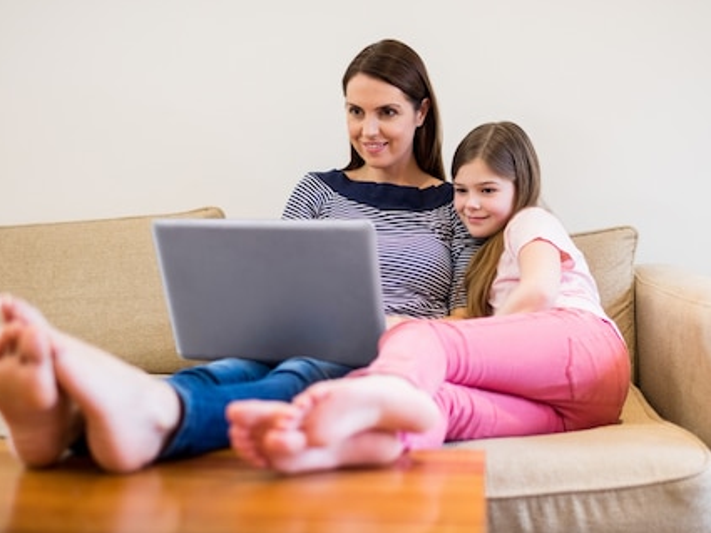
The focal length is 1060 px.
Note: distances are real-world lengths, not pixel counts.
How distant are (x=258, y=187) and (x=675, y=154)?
1.02 metres

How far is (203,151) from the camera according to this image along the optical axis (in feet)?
8.71

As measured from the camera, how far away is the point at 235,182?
8.69 feet

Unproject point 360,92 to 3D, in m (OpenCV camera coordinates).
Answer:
(0.01, -0.36, 2.20)

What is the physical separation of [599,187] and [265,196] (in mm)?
822

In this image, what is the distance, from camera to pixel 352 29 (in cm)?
259

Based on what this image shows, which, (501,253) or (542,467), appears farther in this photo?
(501,253)

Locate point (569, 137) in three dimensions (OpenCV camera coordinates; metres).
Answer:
(0.52, -0.31, 2.54)

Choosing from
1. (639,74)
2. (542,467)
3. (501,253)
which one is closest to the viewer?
(542,467)

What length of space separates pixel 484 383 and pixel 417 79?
841mm

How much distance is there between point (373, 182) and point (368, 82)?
0.22 metres

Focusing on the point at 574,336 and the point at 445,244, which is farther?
the point at 445,244

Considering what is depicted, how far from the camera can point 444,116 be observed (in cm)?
257

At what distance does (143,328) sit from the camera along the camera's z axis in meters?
2.33

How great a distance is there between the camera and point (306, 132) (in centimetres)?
262

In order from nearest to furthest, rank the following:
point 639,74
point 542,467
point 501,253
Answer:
1. point 542,467
2. point 501,253
3. point 639,74

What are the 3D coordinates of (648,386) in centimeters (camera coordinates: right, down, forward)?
(60, 25, 215)

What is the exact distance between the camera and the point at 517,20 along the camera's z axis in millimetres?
2553

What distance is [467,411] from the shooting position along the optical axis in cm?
159

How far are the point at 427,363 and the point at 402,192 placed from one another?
91 cm

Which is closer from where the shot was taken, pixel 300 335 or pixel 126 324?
pixel 300 335

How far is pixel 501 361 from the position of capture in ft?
5.27

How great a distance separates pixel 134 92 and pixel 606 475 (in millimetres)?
1641
